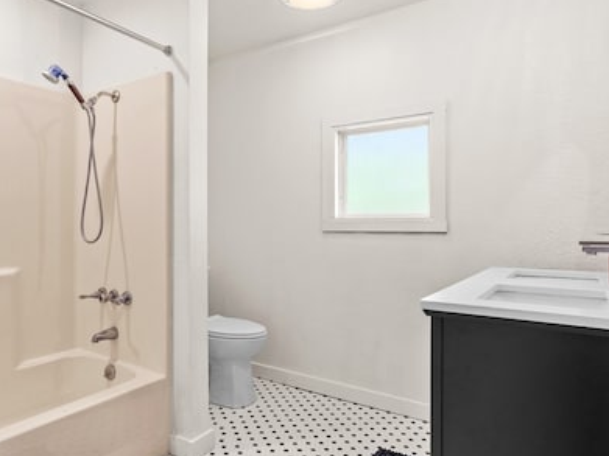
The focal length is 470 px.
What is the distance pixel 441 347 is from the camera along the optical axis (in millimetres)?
1449

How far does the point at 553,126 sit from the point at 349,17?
4.23ft

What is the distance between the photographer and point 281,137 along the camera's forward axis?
319 cm

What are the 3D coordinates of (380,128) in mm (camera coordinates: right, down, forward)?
(443, -605, 2951)

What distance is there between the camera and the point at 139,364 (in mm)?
2213

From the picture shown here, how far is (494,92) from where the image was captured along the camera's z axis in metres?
2.58

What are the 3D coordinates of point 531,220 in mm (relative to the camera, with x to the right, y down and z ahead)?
(1093, -40, 2509)

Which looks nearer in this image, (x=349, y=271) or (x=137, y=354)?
(x=137, y=354)

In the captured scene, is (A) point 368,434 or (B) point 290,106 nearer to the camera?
(A) point 368,434

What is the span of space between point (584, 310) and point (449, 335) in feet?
1.10

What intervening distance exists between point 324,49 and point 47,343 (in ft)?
7.93

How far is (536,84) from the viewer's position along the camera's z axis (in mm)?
2491

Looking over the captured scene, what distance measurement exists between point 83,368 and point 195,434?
765 millimetres

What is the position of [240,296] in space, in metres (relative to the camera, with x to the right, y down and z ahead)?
(-0.47, 0.49, 3.37)

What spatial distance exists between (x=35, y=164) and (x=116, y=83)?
0.62m

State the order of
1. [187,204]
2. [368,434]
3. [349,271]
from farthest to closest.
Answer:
1. [349,271]
2. [368,434]
3. [187,204]

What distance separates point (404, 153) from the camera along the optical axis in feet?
9.60

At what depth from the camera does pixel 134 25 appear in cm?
230

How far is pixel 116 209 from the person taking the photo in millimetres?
2330

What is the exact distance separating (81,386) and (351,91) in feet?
7.57

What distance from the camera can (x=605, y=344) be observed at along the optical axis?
49.3 inches

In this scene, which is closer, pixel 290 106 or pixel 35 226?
pixel 35 226

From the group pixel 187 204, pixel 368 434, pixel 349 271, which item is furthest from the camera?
pixel 349 271
